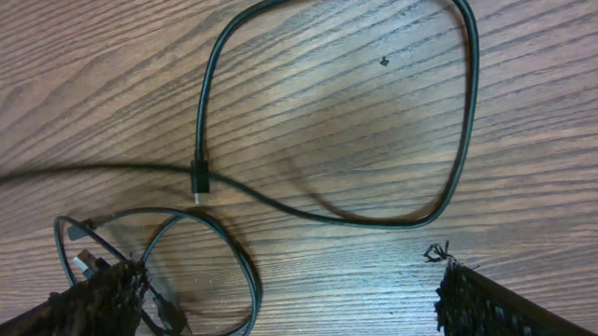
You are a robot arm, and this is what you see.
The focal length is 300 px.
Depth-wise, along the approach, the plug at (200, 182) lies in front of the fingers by 11.6 cm.
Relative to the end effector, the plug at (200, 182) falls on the left.
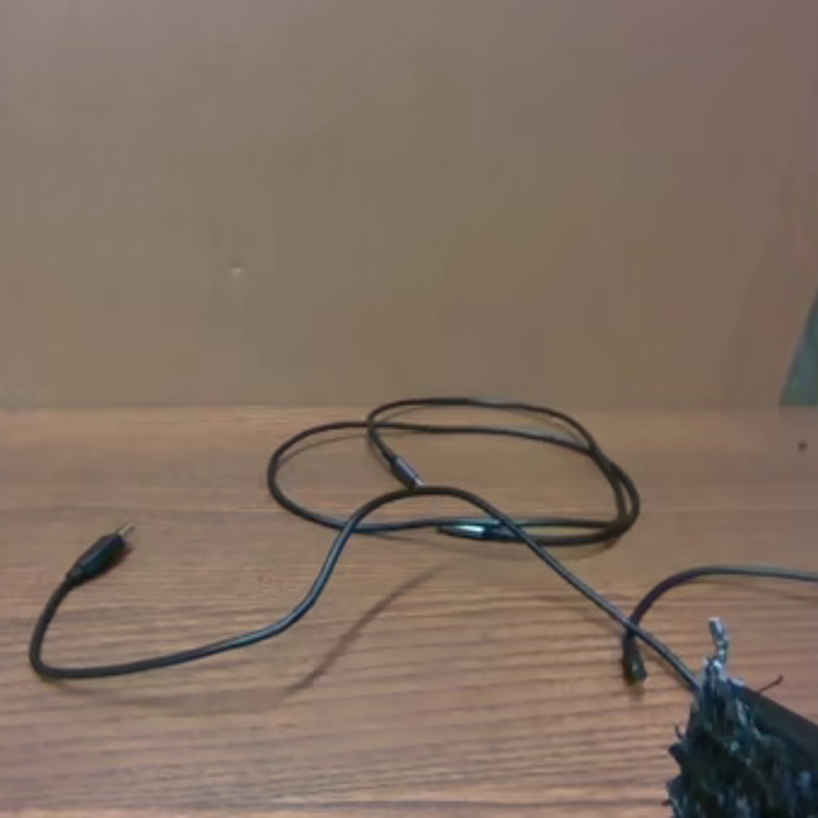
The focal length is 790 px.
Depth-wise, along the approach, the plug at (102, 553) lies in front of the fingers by 28.7 cm.
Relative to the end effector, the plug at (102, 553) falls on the left.
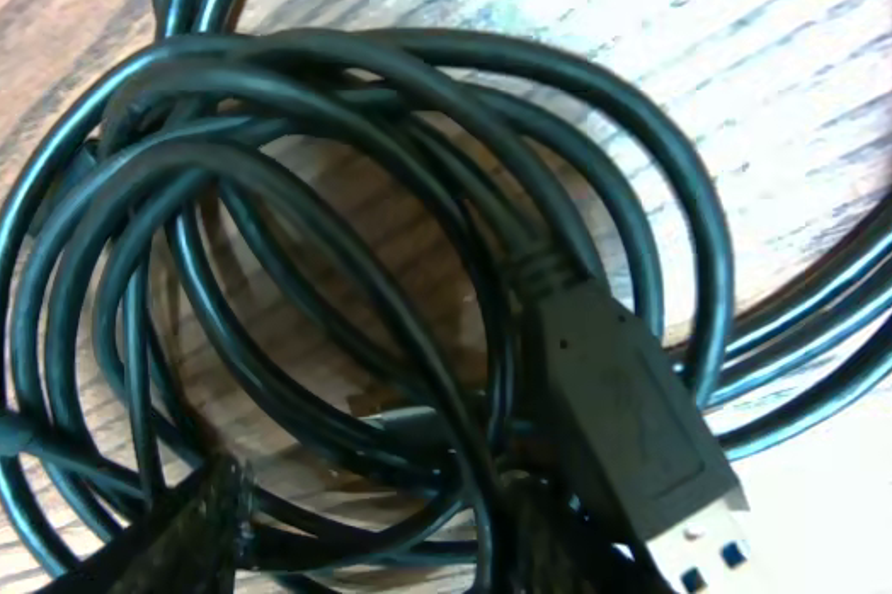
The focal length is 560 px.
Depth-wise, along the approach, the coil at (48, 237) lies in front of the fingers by 1.4 cm.
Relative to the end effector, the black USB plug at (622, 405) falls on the right.
